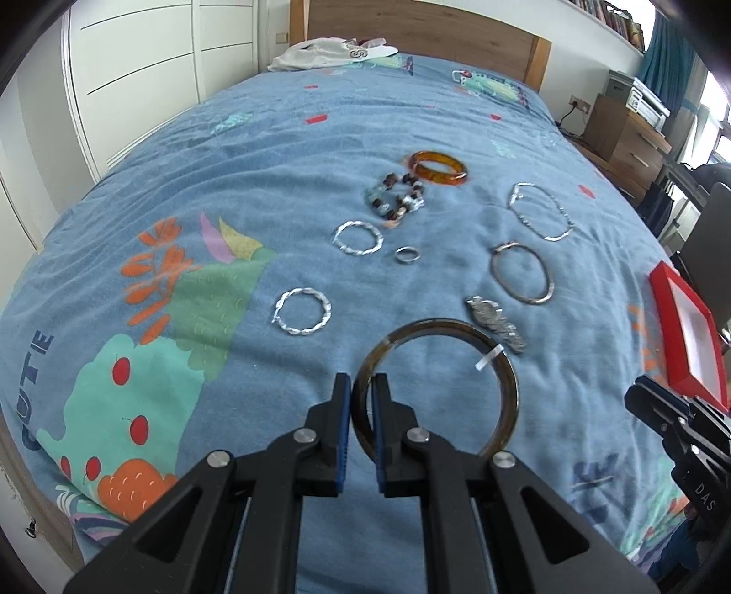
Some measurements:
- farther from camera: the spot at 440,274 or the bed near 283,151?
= bed near 283,151
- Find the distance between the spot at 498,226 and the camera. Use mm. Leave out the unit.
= 260
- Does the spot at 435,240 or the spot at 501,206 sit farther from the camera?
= spot at 501,206
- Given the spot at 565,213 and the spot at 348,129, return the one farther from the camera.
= spot at 348,129
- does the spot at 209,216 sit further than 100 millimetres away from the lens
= yes
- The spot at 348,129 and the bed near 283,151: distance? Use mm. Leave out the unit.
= 120
